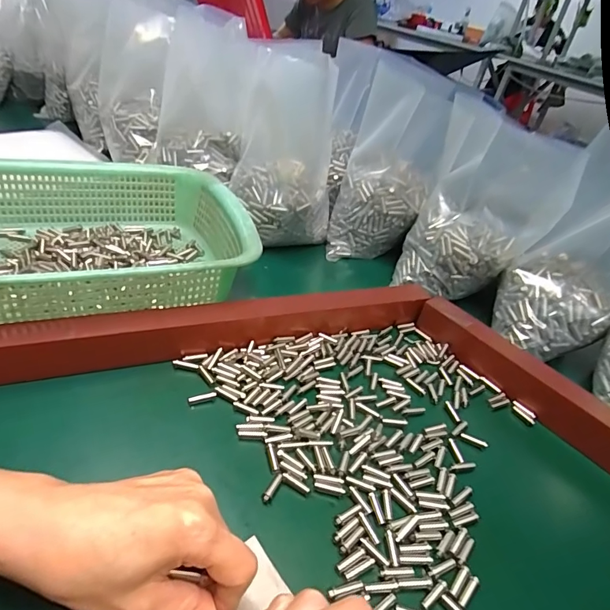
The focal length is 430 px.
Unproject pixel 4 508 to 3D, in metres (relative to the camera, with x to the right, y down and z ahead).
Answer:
(-0.133, 0.090, 0.189)

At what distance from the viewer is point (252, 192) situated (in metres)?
0.50

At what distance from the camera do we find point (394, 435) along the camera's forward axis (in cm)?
33.5

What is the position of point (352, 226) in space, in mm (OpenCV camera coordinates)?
(60, -99, 539)

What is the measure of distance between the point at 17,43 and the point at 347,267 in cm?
71.3

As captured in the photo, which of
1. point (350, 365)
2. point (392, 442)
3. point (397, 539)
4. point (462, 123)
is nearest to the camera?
point (397, 539)

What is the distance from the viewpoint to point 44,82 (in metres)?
0.74

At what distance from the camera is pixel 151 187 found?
1.622 ft

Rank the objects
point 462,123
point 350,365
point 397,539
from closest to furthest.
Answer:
point 397,539 → point 350,365 → point 462,123

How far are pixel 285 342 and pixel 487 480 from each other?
0.26 metres

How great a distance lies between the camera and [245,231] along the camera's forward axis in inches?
16.41

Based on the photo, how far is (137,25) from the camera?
1.910 feet

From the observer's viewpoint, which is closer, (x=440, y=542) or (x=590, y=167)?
(x=440, y=542)

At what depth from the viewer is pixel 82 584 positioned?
181mm

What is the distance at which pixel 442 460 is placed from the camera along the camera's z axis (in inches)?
12.75

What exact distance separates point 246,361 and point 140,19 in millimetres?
511

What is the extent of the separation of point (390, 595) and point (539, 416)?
219mm

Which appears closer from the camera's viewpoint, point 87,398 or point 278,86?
point 87,398

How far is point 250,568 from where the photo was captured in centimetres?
20.5

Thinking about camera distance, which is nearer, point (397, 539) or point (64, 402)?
point (397, 539)

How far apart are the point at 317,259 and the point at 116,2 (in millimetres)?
443

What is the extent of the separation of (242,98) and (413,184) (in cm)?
23.0

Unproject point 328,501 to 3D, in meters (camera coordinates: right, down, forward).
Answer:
(0.016, 0.132, 0.287)
